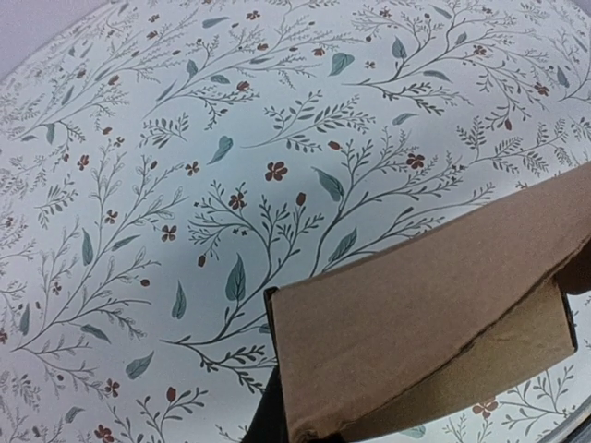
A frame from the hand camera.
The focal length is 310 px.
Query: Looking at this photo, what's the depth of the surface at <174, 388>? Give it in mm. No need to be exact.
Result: Roughly 189 millimeters from the viewpoint.
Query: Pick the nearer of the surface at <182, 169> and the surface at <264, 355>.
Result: The surface at <264, 355>.
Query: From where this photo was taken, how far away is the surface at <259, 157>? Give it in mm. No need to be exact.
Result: Roughly 236 millimeters from the viewpoint.
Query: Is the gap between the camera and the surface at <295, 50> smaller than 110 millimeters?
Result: No.
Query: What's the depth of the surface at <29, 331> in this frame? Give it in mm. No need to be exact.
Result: Depth: 213 millimeters.
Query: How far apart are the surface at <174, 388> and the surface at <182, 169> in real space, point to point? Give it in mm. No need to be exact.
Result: Best guess: 168 millimeters.
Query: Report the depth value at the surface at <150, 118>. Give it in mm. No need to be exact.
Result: I'd estimate 265 millimeters.
